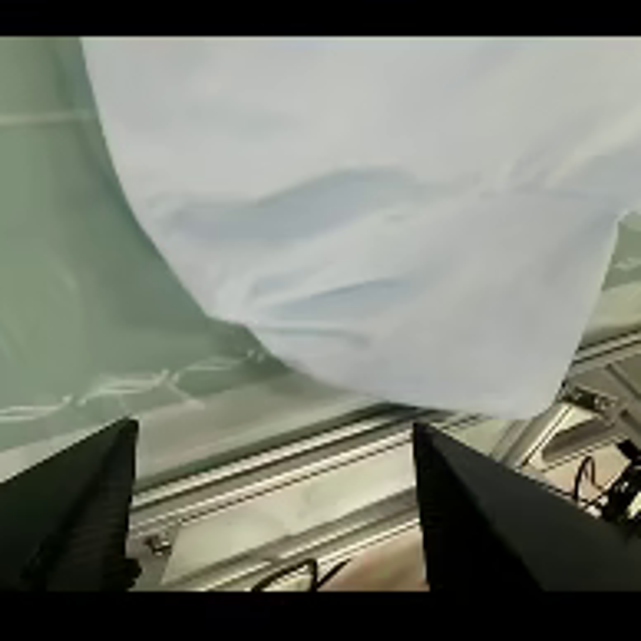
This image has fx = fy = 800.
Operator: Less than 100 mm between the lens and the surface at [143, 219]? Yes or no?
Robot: No
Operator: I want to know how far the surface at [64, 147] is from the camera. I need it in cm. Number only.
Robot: 19.9
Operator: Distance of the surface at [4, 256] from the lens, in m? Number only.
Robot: 0.214
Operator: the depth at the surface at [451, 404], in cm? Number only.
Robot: 36.8
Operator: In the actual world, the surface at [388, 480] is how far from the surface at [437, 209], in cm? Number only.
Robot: 23.7
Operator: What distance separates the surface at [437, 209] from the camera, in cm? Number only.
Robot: 29.5
